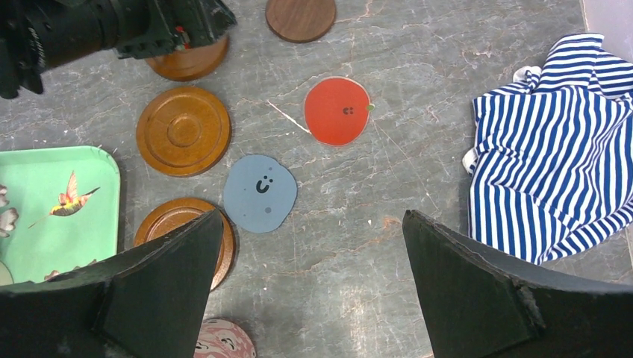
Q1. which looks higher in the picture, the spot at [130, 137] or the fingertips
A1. The spot at [130, 137]

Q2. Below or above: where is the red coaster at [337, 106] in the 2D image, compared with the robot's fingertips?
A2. Above

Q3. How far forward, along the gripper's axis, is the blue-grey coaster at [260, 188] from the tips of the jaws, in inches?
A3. Roughly 5.6 inches

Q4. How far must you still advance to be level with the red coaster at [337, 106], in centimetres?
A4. Roughly 23.1 centimetres

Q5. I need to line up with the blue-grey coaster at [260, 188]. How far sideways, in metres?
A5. Left by 0.060 metres

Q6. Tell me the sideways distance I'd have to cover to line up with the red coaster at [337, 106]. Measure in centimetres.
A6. Right by 2.8 centimetres

